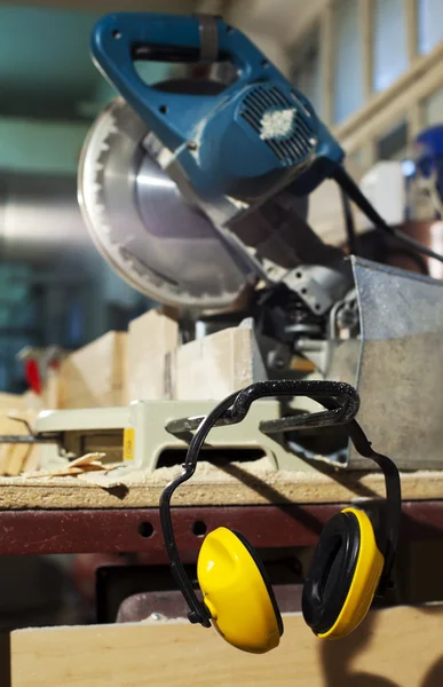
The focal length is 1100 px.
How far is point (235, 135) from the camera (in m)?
1.128
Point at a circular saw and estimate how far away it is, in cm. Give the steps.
Location: (197, 162)
Edges: (172, 15), (222, 308)
Apparent span = √((222 - 172)² + (308 - 15)²) = 297 px
Real span ≈ 32.8 cm
Distance = focal length · real span / apparent span = 1100 · 32.8 / 297 = 121.5 cm
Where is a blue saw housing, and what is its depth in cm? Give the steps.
Location: (220, 123)
Edges: (96, 24), (321, 182)
Apparent span = √((321 - 96)² + (182 - 24)²) = 275 px
Real span ≈ 29.2 cm
Distance = focal length · real span / apparent span = 1100 · 29.2 / 275 = 116.8 cm
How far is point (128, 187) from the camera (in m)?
1.246
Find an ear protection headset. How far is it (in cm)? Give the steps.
Location: (332, 557)
Edges: (261, 653), (325, 383)
Apparent span = √((325 - 261)² + (653 - 383)²) = 277 px
Real span ≈ 21.0 cm
Distance = focal length · real span / apparent span = 1100 · 21.0 / 277 = 83.4 cm
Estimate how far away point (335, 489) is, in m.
1.017
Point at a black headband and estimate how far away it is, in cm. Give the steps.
Location: (330, 417)
Edges: (160, 515), (360, 426)
Apparent span = √((360 - 160)² + (515 - 426)²) = 219 px
Real span ≈ 16.8 cm
Distance = focal length · real span / apparent span = 1100 · 16.8 / 219 = 84.4 cm
